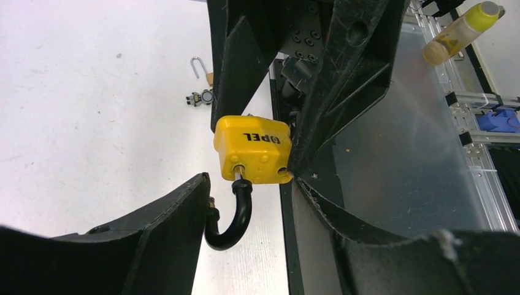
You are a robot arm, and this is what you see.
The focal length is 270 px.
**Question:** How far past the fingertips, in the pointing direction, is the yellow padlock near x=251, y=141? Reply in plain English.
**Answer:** Along the gripper's pointing direction, the yellow padlock near x=251, y=141 lies ahead of the fingertips by 0.018 metres.

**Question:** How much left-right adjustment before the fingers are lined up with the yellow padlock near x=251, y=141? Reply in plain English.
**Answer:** I need to move sideways to line up with the yellow padlock near x=251, y=141, and the move is 0.001 metres to the right.

